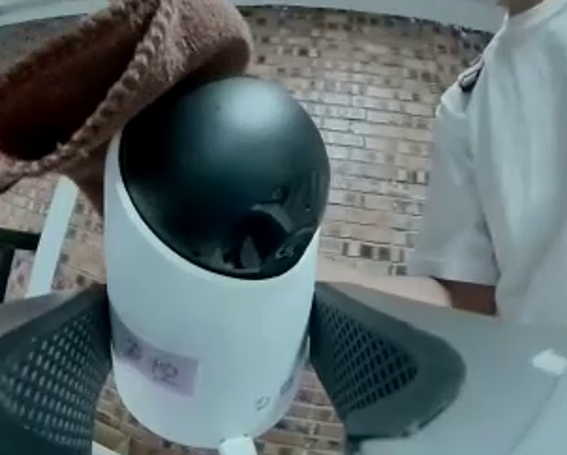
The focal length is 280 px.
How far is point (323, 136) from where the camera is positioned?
1.121 m

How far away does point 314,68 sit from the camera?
1.148 meters

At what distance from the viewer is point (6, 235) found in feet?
2.699

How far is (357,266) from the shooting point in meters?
1.075

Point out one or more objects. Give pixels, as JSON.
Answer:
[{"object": "cloth", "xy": [92, 79]}]

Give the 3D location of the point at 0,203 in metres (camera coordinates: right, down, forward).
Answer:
(-1.464, -0.026, 1.042)

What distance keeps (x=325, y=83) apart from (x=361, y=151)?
0.339m

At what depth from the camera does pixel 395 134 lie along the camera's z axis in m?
1.129

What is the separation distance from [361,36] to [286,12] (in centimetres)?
40.1

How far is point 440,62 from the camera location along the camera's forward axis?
117.0cm

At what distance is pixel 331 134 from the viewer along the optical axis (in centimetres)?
112.1

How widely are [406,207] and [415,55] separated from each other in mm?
729

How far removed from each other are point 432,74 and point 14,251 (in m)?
2.020

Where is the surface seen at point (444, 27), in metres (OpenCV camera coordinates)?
(0.898, -0.951, 1.192)

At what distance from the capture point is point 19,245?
2.950 feet
